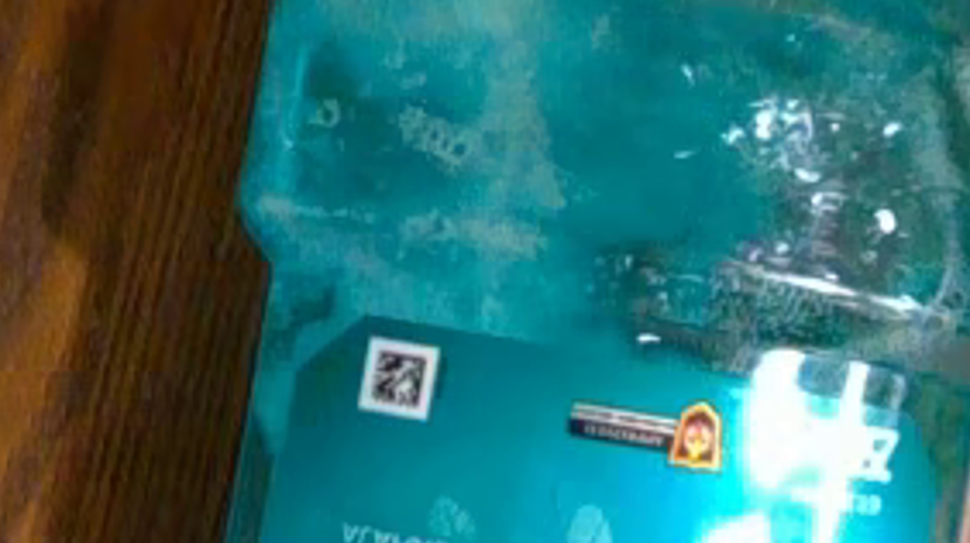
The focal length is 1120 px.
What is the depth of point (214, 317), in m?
0.127
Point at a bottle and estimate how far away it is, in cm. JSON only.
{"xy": [662, 159], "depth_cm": 9.1}
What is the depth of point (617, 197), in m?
0.091
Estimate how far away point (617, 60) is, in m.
0.091
